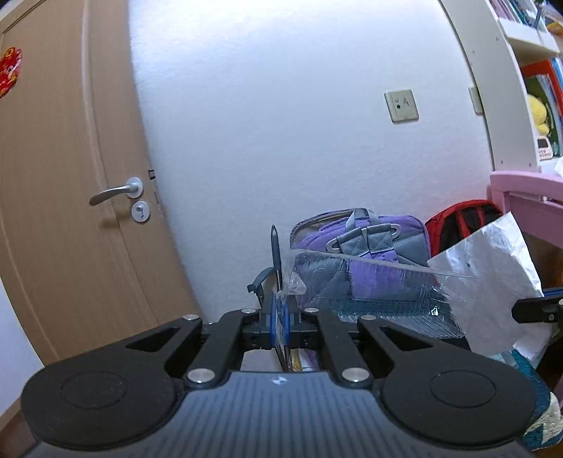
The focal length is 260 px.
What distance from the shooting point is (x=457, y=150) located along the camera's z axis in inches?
23.79

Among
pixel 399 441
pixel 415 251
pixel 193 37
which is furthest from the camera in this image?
pixel 193 37

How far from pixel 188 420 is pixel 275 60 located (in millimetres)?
748

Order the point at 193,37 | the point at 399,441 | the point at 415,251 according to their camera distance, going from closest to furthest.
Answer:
1. the point at 399,441
2. the point at 415,251
3. the point at 193,37

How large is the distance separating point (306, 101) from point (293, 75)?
8.3cm

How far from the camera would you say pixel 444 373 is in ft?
0.168

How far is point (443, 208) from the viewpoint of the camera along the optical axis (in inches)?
25.61

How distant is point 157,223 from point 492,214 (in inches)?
36.22

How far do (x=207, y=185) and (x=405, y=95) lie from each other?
1.969 feet

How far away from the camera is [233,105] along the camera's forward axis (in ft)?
2.091

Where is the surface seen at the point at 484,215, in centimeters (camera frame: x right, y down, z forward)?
(57.6, -5.1, 57.2)

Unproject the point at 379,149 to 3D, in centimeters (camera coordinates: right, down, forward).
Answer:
(26.3, -22.1, 63.5)

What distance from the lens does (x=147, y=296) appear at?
65.5 centimetres

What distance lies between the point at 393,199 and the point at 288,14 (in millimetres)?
608

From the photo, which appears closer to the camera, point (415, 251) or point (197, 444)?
point (197, 444)

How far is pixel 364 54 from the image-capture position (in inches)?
22.41

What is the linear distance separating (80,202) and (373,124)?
2.704 feet

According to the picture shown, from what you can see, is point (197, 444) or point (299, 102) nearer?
point (197, 444)

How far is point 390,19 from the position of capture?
20.59 inches

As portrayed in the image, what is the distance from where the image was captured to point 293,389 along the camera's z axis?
0.174 ft

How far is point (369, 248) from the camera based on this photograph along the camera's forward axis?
0.482 metres

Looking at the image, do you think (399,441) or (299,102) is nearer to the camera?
(399,441)

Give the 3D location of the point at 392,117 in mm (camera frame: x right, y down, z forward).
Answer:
(303, -310, 608)
